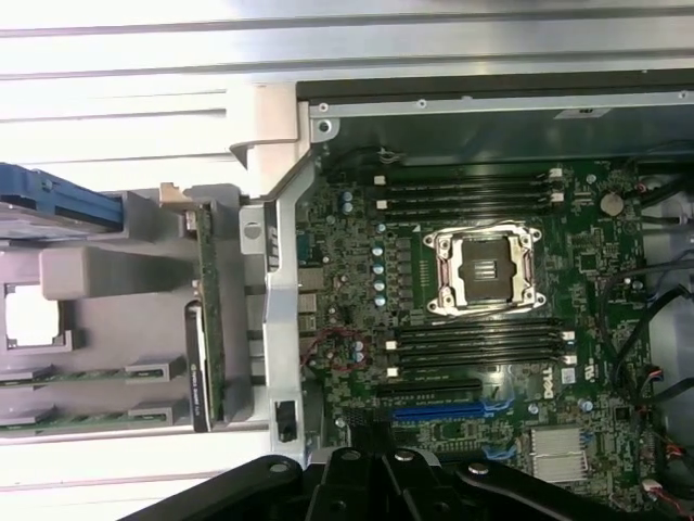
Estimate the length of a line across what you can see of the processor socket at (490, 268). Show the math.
Physical size ≈ 8.1 cm
Edge pixels: (438, 272), (532, 266)
Size in the image = √((532 − 438)² + (272 − 266)²) = 94 px
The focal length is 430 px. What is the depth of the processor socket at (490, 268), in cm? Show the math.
Depth = focal length × physical size ÷ size in the image = 430 × 8.1 ÷ 94 = 37.1 cm
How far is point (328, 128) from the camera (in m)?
0.22
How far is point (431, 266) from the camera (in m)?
0.36
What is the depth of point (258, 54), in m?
0.39
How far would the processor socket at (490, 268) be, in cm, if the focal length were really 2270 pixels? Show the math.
Depth = focal length × physical size ÷ size in the image = 2270 × 8.1 ÷ 94 = 195.6 cm
